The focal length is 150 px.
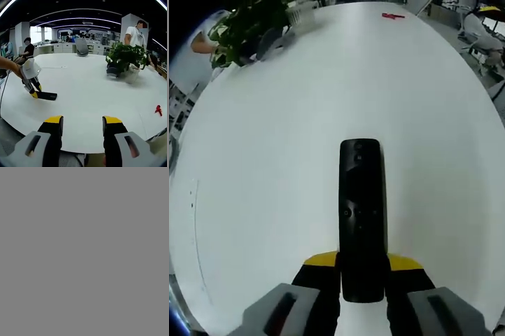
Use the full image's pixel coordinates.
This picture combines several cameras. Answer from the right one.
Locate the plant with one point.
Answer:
[248,28]

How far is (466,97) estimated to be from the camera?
0.469 feet

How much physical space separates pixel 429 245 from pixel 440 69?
27.7 centimetres

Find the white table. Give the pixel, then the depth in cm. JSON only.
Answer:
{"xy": [272, 140], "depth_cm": 17.9}

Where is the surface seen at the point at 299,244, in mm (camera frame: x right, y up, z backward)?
(-40, -74, -132)

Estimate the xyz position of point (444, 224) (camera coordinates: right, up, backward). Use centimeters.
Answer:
(10.1, -5.3, -10.6)

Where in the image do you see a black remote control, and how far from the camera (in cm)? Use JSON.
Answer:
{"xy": [361, 217], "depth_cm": 11.0}

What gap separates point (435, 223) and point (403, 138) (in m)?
0.092

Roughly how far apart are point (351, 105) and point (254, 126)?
150mm

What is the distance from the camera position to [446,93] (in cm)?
15.1

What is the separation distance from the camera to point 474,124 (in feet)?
0.419

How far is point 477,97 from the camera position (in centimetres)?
13.9

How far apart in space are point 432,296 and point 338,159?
13.6cm

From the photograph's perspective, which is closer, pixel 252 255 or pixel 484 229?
pixel 484 229

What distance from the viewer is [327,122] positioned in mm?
168

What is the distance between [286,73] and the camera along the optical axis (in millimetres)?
233

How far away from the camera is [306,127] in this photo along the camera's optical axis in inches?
6.79

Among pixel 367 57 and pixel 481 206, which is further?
pixel 367 57

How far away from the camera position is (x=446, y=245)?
9.8 centimetres

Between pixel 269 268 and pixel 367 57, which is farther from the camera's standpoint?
pixel 367 57
